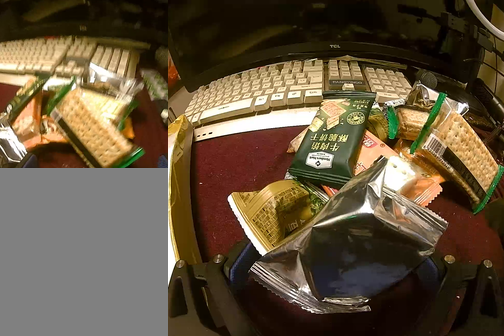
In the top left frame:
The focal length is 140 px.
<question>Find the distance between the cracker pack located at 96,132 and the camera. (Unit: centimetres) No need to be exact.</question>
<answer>Somewhere near 13 cm.</answer>
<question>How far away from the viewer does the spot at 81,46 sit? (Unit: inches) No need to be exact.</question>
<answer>The depth is 13 in.</answer>
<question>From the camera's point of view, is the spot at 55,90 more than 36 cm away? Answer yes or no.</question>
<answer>No.</answer>
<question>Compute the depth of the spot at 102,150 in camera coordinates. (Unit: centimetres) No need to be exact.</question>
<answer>Estimated at 13 cm.</answer>
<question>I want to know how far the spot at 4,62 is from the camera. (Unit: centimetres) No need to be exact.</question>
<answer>About 36 cm from the camera.</answer>
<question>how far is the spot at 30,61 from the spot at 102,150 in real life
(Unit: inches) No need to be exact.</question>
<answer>That's roughly 11 in.</answer>
